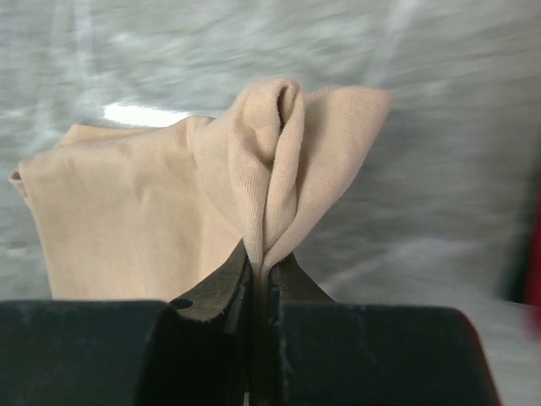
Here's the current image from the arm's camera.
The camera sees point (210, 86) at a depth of 20.7 cm.
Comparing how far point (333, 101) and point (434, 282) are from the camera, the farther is point (434, 282).
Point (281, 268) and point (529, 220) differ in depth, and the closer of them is point (281, 268).
